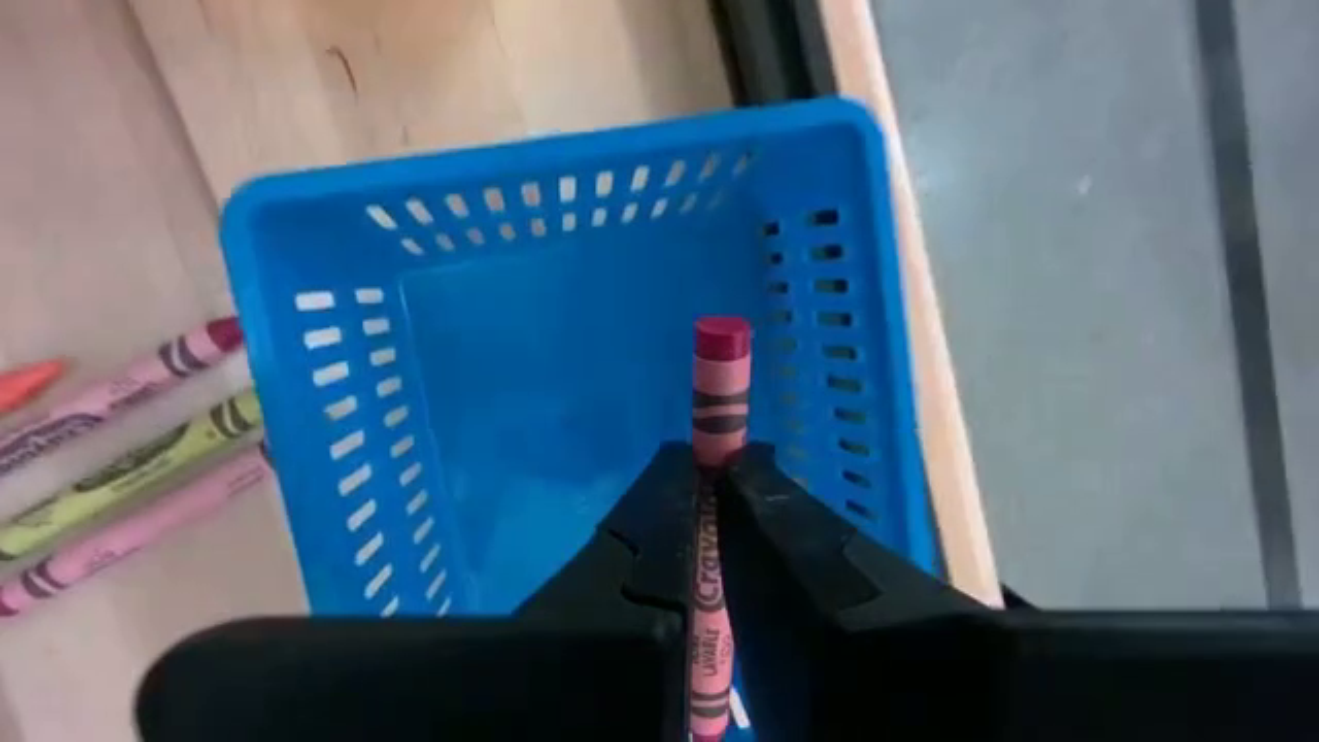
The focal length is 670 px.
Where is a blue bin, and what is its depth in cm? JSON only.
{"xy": [479, 285], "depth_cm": 16.4}
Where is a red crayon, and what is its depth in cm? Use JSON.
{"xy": [722, 363], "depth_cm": 9.7}
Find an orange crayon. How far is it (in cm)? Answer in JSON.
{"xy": [25, 382], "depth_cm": 15.0}
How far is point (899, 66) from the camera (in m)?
1.009
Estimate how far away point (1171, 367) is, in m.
1.156
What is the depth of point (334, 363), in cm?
12.9
